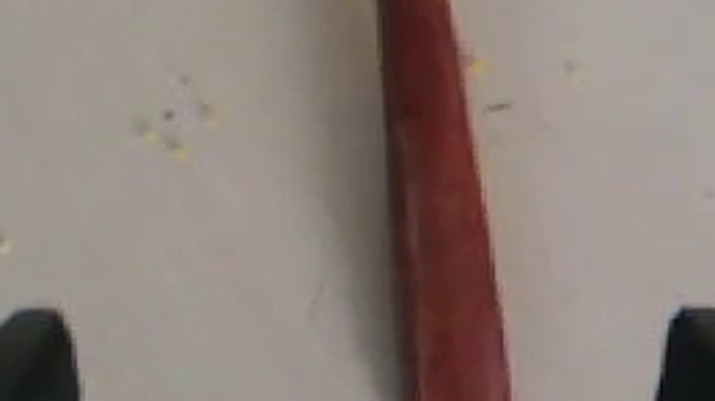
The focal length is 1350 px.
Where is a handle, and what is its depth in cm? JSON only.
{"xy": [449, 303], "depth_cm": 18.8}
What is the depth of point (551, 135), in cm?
19.6
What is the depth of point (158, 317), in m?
0.189
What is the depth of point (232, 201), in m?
0.189
